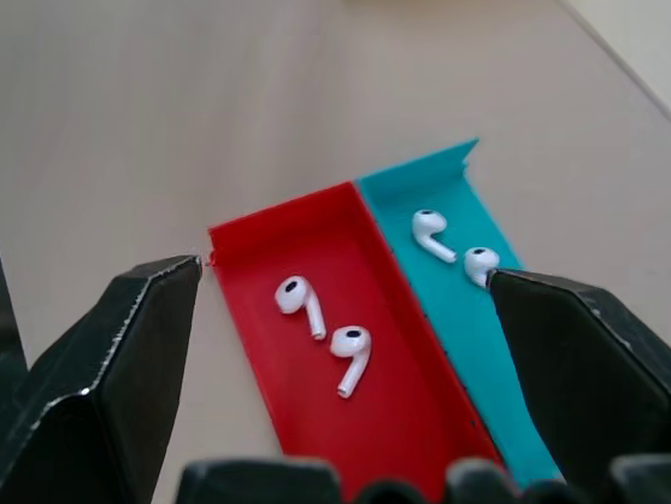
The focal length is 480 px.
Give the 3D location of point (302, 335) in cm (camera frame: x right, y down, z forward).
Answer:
(-1.5, 3.9, 22.2)

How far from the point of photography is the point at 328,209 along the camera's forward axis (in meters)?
0.236

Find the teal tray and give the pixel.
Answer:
(495,369)

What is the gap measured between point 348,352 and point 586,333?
14.9cm

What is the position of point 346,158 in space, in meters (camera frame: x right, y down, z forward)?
(0.006, -0.052, 0.267)

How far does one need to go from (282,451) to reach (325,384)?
3.4 centimetres

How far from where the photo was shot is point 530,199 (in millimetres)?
269

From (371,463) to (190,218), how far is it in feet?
0.471

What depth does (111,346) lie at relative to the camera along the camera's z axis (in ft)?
0.200

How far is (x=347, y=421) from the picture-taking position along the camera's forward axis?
208mm

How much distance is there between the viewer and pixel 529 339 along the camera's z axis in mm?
88

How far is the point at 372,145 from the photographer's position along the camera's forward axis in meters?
0.273

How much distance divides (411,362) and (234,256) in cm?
9.8

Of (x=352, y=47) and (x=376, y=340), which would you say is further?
(x=352, y=47)

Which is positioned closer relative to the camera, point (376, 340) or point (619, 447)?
point (619, 447)

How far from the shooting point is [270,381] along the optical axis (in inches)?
8.31

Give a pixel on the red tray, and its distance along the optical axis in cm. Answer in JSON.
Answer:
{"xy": [298, 405], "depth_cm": 20.8}

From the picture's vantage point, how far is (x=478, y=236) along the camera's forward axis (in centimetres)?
25.5

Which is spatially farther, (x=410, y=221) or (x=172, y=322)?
(x=410, y=221)
